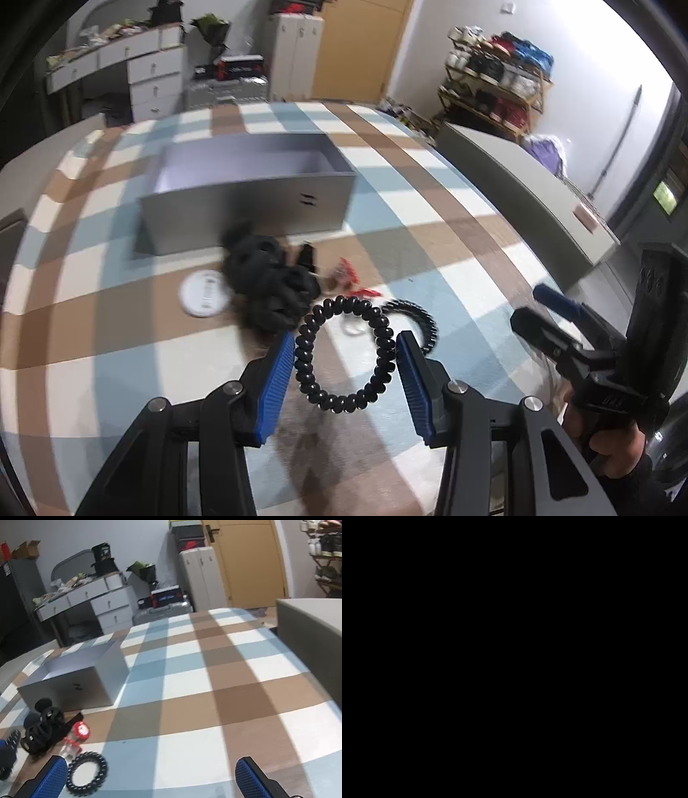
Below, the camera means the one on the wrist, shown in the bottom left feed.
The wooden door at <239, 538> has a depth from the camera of 73.6 inches.
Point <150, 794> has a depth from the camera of 5.3 inches.
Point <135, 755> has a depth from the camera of 7.0 inches.
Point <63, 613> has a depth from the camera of 84.6 inches.
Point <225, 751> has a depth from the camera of 6.3 inches.
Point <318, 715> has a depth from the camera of 6.4 inches.
